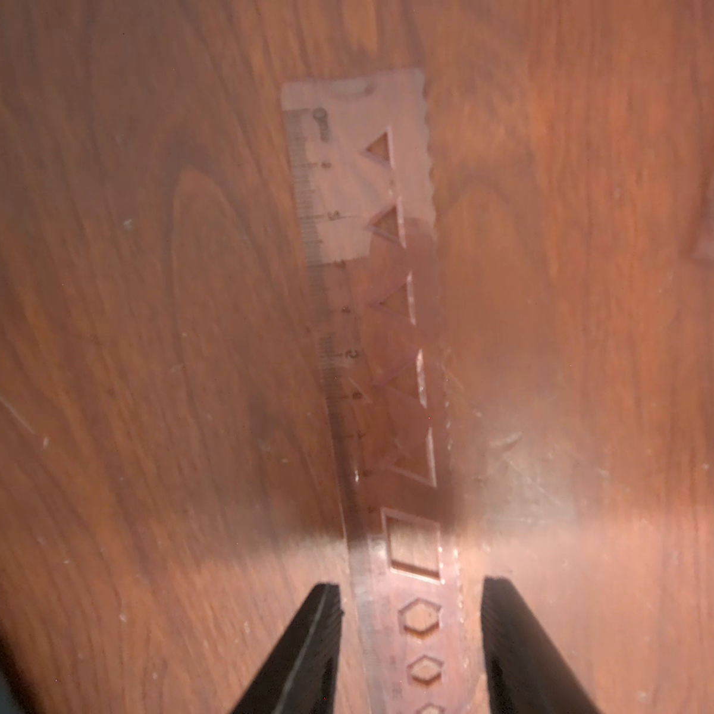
Input: can u tell if the long straight ruler @ (354, 122) is left or right of gripper
Answer in a sentence.
Output: It's left for the long straight ruler @ (354, 122).
Input: how far forward along the gripper's pointing direction is the long straight ruler @ (354, 122) relative to the finger tips
Tell me briefly.
Output: Roughly 4.2 cm.
